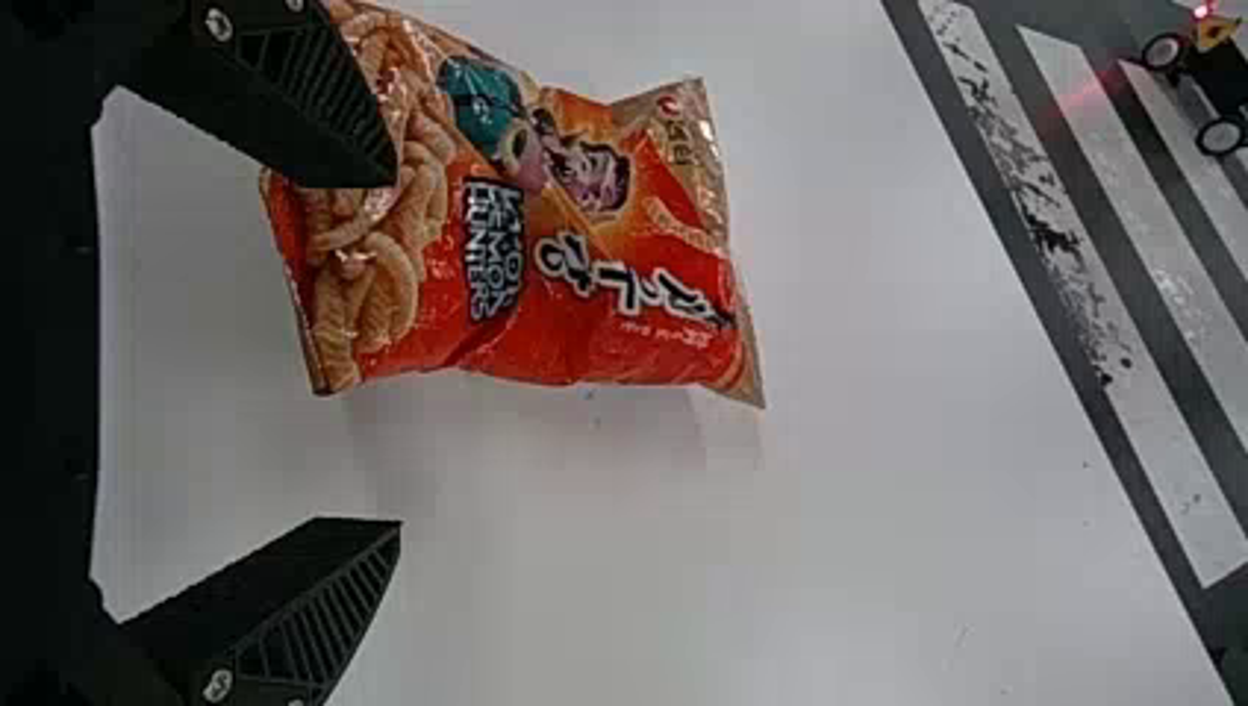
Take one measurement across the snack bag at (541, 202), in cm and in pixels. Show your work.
Real size ≈ 18.0 cm
Edges: (262, 195), (724, 207)
Size in the image = √((724 − 262)² + (207 − 195)²) = 462 px
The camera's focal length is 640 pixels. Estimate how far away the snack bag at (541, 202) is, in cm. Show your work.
Distance from the camera = focal length × real size ÷ size in the image = 640 × 18.0 ÷ 462 = 24.9 cm
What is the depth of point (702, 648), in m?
0.26
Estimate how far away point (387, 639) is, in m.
0.21
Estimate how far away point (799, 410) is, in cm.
33.7
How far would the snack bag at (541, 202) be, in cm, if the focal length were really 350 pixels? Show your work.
Distance from the camera = focal length × real size ÷ size in the image = 350 × 18.0 ÷ 462 = 13.6 cm
